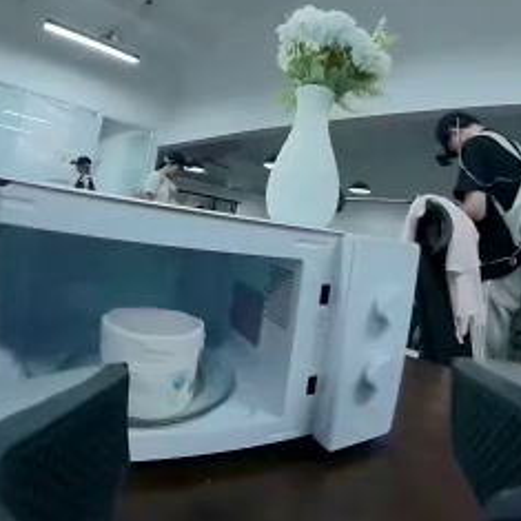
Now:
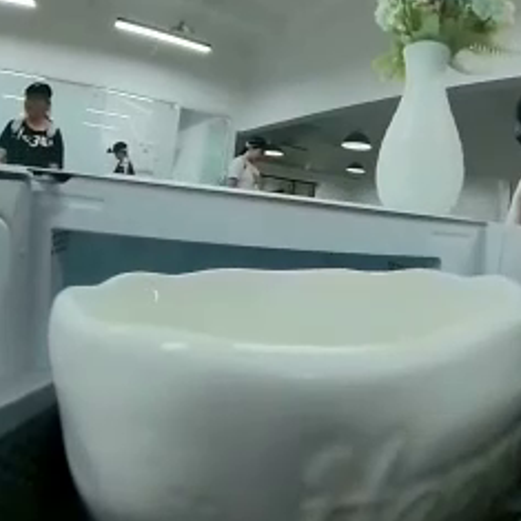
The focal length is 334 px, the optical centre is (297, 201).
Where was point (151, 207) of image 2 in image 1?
[76, 211]
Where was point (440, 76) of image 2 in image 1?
[324, 114]
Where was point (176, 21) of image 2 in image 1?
[106, 29]
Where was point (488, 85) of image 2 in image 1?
[393, 117]
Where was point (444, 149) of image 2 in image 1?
[323, 175]
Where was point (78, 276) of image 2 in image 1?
[7, 262]
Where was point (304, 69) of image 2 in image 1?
[230, 90]
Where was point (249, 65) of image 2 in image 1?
[176, 80]
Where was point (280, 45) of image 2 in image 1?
[208, 64]
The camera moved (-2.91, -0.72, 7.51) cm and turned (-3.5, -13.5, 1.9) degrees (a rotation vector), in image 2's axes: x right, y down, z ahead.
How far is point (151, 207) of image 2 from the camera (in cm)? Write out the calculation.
In image 1: (76, 211)
Lens distortion: too large to triangulate
Depth by eye ≈ 19.3 cm
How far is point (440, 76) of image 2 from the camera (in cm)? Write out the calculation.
In image 1: (324, 114)
Lens distortion: too large to triangulate
Depth by eye ≈ 37.6 cm
